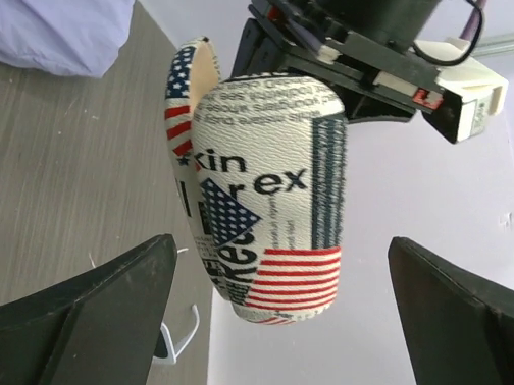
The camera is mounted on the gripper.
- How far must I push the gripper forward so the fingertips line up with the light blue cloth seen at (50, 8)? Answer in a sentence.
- Along the tool axis, the light blue cloth seen at (50, 8) sits beyond the tool tip by 30.8 cm.
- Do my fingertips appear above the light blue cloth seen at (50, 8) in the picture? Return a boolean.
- False.
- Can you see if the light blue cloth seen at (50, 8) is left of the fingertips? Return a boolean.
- true
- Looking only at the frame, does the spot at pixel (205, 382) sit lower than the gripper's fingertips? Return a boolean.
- True.
